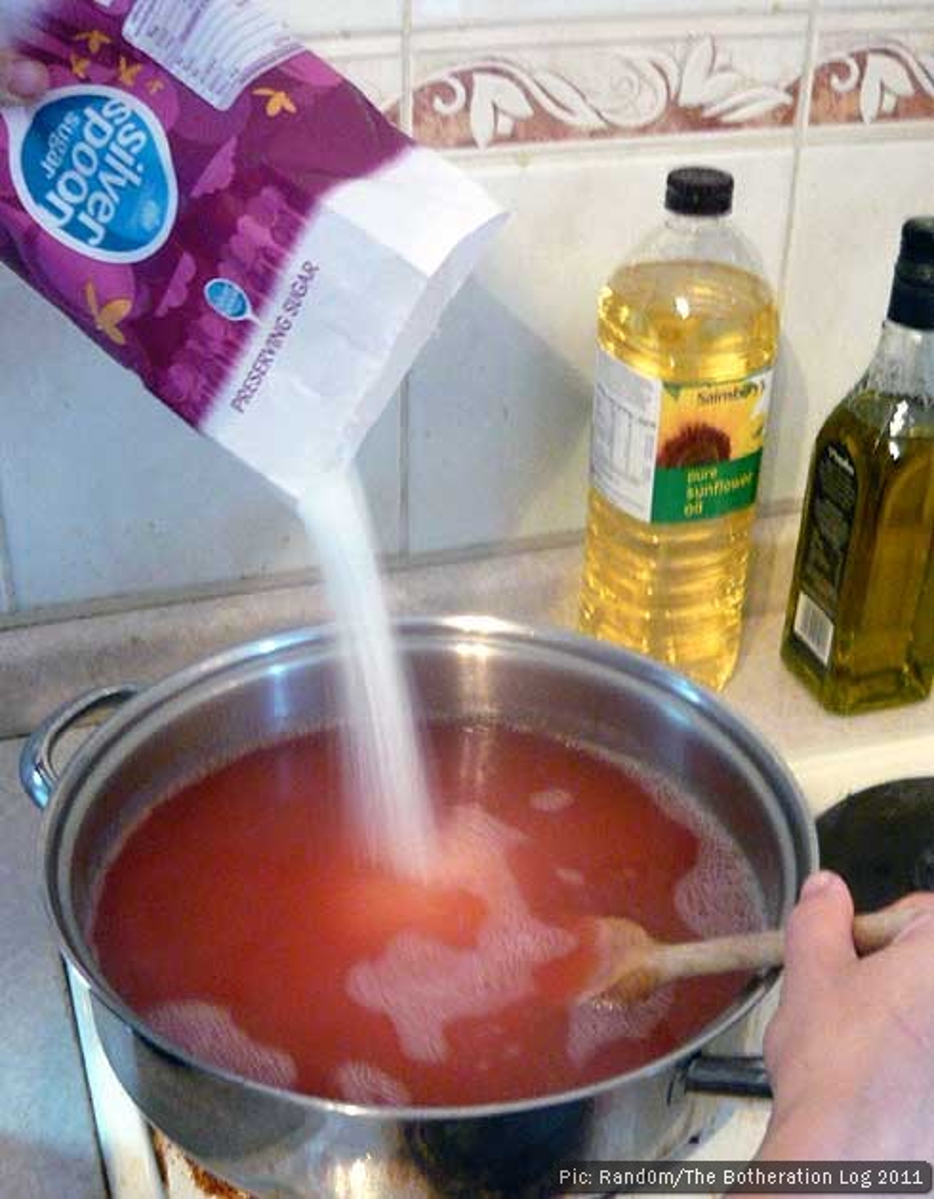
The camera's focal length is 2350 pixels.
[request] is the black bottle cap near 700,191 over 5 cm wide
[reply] no
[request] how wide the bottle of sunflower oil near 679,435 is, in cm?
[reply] The bottle of sunflower oil near 679,435: about 7.6 cm.
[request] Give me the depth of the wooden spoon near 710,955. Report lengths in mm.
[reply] 882 mm, roughly.
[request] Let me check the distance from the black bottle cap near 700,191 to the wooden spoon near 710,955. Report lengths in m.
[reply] Roughly 0.337 m.
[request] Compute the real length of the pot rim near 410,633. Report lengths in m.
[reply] 0.326 m or so.
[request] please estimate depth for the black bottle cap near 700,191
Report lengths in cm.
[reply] 101.5 cm.
